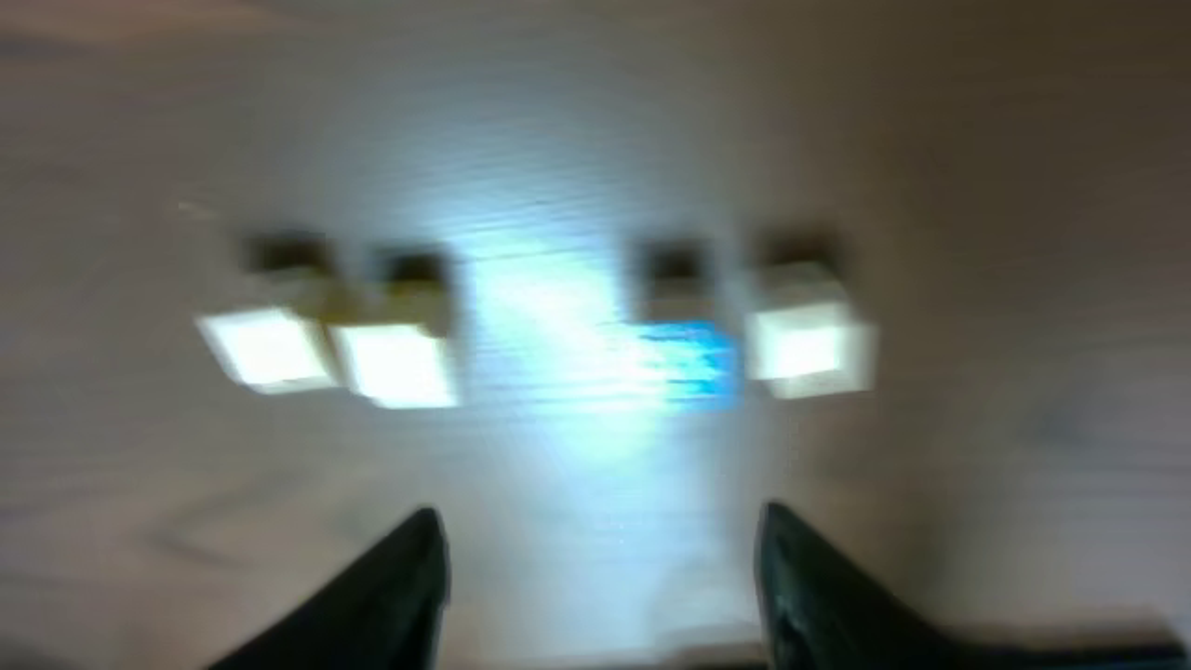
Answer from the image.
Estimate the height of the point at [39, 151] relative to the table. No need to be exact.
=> 0 millimeters
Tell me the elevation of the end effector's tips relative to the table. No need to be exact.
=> 135 millimeters
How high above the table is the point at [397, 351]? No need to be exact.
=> 31 millimeters
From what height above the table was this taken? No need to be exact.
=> 196 millimeters
